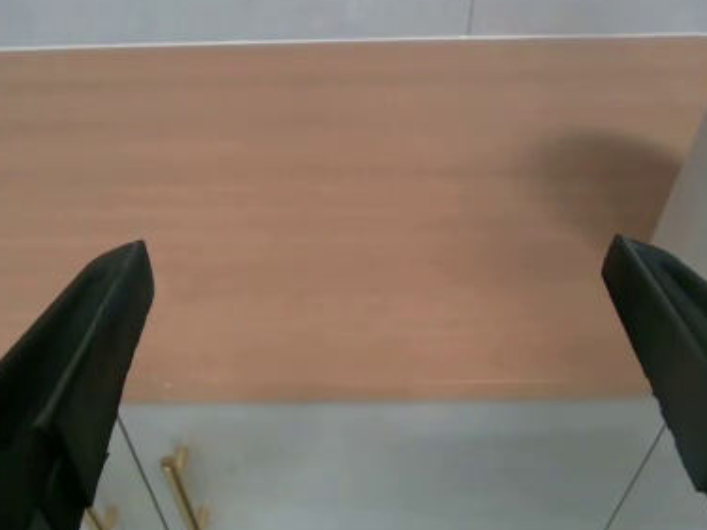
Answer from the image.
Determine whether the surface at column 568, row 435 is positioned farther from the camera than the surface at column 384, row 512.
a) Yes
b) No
b
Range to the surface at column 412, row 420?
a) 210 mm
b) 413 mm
b
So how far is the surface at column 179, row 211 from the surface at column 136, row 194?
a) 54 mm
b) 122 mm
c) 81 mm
a
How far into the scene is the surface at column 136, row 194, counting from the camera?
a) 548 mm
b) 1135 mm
a
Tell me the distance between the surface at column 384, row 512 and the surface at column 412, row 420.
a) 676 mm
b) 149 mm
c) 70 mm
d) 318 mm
b
